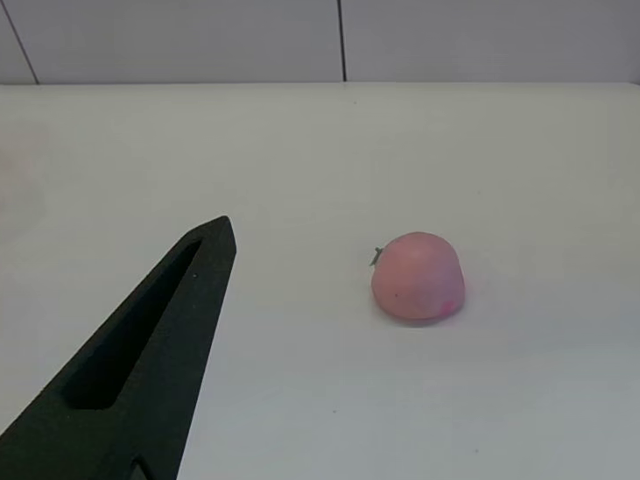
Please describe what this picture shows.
A pinkish, fruit-like object rests on a plain white surface, with a dark gripper finger at the lower left and grey panels in the background.

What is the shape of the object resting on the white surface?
Roughly round

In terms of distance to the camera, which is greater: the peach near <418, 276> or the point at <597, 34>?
The point at <597, 34>.

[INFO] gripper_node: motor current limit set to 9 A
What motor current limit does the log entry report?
9 A

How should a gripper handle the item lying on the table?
Grasp it gently around its sides, using light pressure to avoid squashing it.

